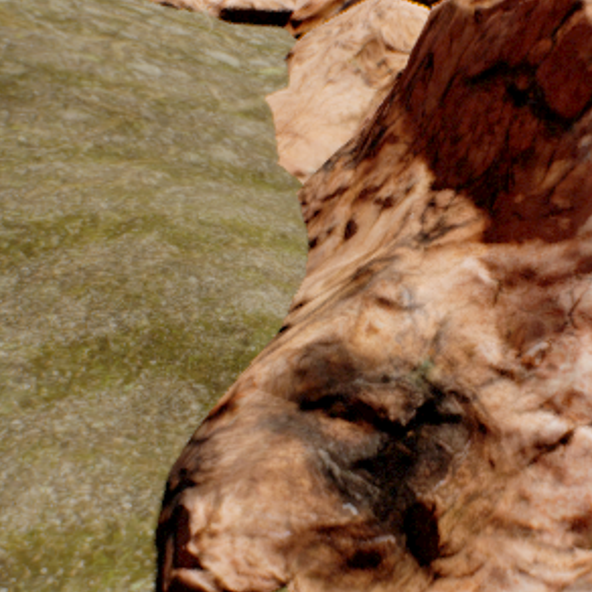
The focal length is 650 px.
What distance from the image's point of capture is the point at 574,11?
8.61 m

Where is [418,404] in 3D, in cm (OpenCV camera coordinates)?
(157, 136, 797)

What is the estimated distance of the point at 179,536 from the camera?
7254 millimetres

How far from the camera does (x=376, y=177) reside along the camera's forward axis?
39.5 feet

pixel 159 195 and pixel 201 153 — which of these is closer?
pixel 159 195

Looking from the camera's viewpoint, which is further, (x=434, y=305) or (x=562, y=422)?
(x=434, y=305)

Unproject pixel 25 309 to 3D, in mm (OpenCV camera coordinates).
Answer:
(-4005, 213, 10831)

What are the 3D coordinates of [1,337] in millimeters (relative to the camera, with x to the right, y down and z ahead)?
(-4190, 622, 10433)

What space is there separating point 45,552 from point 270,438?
270cm

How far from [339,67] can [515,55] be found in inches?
366

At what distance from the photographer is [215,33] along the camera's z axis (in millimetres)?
22034

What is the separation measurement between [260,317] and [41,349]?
10.3 feet

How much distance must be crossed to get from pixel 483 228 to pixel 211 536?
5.38 metres

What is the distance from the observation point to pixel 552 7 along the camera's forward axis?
897cm

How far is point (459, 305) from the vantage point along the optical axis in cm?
852

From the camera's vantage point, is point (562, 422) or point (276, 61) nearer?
point (562, 422)

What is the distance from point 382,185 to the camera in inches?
456

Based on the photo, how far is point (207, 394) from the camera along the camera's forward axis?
9641 mm

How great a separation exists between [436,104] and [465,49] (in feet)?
3.25

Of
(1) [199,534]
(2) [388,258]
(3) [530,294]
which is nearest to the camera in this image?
(1) [199,534]

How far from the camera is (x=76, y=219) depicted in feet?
40.5

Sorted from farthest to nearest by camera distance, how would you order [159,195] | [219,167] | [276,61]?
[276,61] > [219,167] > [159,195]

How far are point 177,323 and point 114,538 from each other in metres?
3.47
